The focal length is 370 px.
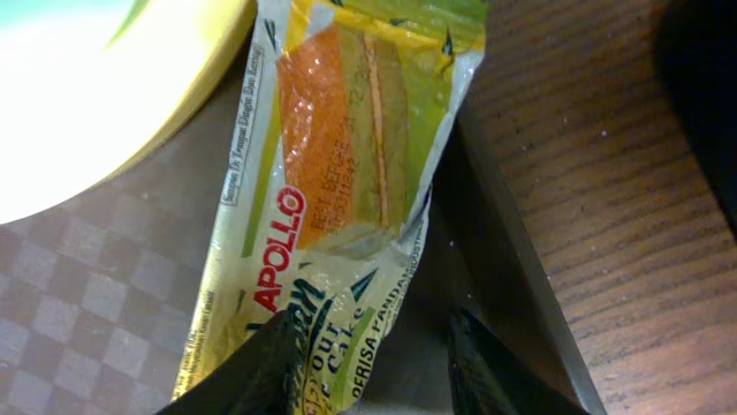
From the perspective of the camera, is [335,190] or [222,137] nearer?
[335,190]

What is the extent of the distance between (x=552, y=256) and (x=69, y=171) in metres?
0.13

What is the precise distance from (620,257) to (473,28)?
6.8 cm

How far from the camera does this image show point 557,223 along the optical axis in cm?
9.6

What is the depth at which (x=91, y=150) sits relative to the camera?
10.4cm

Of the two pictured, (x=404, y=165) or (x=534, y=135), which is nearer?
(x=404, y=165)

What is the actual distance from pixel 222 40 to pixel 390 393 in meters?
0.10

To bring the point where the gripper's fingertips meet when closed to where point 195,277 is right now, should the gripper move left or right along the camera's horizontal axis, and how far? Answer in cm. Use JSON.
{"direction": "left", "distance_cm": 4.9}

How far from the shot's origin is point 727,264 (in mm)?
91

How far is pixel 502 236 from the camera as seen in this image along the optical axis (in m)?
0.10

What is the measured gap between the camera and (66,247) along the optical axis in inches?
4.45

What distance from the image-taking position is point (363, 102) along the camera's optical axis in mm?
74

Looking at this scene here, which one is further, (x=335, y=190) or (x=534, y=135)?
(x=534, y=135)

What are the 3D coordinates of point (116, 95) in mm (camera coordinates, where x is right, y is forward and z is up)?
(-70, 104, 31)

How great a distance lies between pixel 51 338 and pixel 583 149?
0.534 ft

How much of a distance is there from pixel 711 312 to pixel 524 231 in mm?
49

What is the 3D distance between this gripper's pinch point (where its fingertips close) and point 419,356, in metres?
0.02

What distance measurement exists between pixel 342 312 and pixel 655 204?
0.269ft

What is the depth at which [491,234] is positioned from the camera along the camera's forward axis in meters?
0.10

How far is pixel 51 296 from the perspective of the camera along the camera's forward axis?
11.4 centimetres

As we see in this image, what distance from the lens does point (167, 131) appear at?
0.11 m

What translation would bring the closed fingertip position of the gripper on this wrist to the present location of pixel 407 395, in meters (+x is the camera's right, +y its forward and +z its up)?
(0.012, 0.006, -0.017)

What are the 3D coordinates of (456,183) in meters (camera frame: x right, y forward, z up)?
(0.024, 0.098, 0.006)

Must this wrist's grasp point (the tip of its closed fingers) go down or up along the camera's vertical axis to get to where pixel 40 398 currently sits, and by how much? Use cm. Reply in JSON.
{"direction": "down", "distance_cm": 2.4}

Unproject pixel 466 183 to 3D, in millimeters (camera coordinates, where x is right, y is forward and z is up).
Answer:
(26, 97, 6)
